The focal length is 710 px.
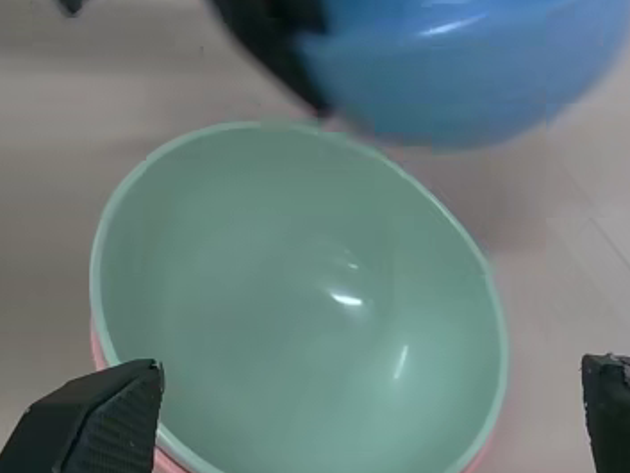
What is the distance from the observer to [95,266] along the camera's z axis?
0.617ft

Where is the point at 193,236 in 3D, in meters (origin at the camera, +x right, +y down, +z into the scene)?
(-0.042, 0.000, 0.246)

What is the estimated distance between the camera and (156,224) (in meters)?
0.229

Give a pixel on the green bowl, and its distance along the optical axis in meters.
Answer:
(300, 320), 0.267 meters

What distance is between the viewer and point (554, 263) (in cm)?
35.0

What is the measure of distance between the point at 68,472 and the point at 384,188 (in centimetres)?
20.7

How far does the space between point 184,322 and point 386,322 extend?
0.076m

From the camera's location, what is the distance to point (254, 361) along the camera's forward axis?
0.252 m

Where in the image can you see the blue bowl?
[488,34]

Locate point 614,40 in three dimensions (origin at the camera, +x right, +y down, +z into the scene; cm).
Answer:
(9.7, -6.3, 23.5)

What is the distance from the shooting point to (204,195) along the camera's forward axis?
24.4 cm

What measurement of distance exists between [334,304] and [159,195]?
0.083 m

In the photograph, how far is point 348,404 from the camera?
0.254 m

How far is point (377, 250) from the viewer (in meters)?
0.269

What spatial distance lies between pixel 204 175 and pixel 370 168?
0.061m

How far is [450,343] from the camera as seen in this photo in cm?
24.6

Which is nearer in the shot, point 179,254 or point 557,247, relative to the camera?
point 179,254

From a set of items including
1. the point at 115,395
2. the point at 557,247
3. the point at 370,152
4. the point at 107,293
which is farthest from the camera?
the point at 557,247
